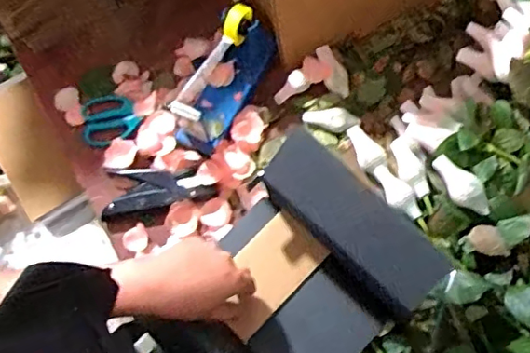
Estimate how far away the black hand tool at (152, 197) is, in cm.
75.4
